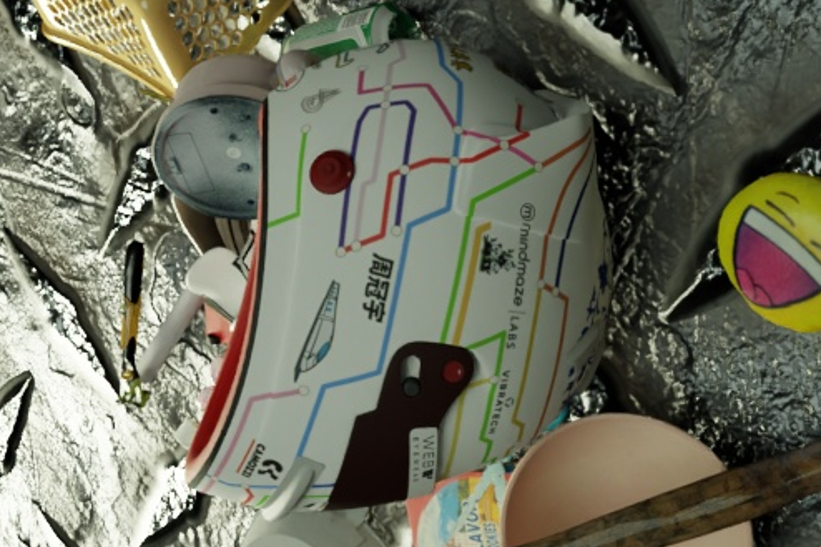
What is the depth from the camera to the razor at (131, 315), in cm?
130.8
